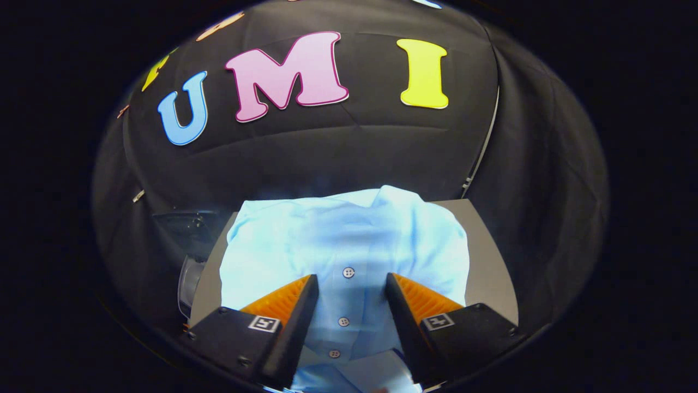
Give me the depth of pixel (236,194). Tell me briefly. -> Estimated at 62.7 centimetres.
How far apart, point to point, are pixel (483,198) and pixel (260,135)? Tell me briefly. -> approx 89.6 centimetres
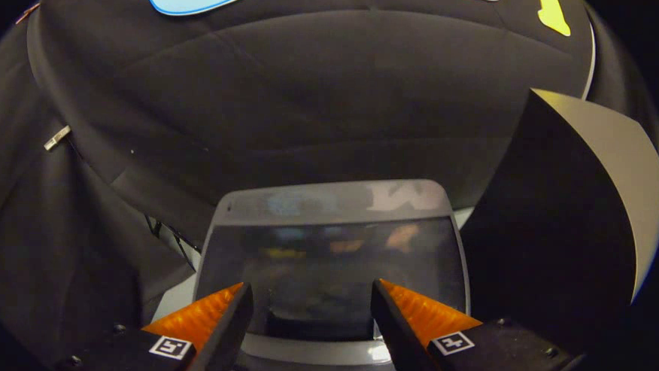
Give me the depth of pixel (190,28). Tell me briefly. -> Estimated at 25.9 centimetres.
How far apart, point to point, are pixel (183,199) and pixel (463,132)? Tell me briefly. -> approx 70.3 centimetres
